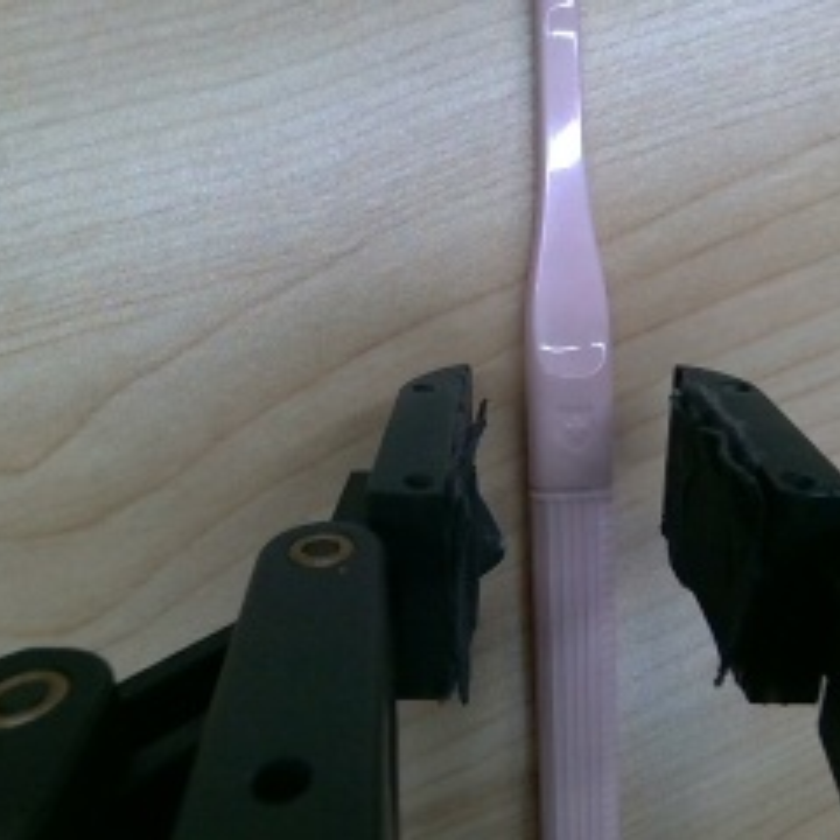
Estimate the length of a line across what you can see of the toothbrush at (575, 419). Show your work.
Actual size ≈ 1.2 cm
Edge pixels: (530, 420), (611, 419)
Apparent size = √((611 - 530)² + (420 - 419)²) = 81 px
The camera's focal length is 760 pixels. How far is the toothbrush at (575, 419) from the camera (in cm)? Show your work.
Depth = focal length · actual size / apparent size = 760 · 1.2 / 81 = 11.3 cm
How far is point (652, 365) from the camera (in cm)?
11.6
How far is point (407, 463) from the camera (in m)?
0.077
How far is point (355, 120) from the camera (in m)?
0.106
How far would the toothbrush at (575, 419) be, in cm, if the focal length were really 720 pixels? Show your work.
Depth = focal length · actual size / apparent size = 720 · 1.2 / 81 = 10.7 cm
